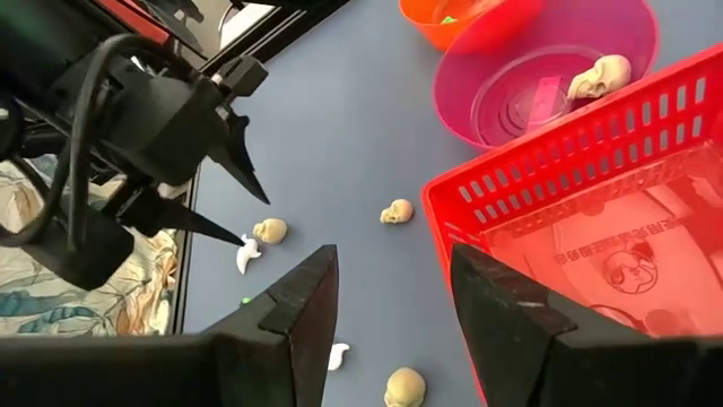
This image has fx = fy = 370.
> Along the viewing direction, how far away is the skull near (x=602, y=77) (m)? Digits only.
0.211
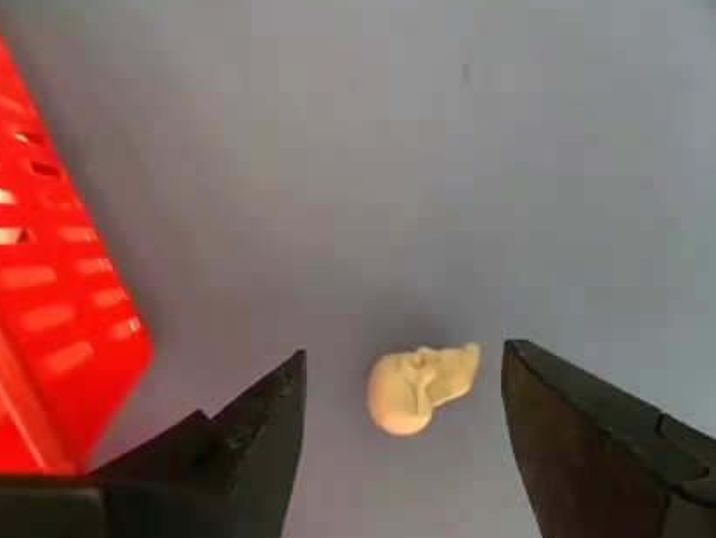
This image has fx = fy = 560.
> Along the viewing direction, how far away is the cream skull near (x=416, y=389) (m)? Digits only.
0.110
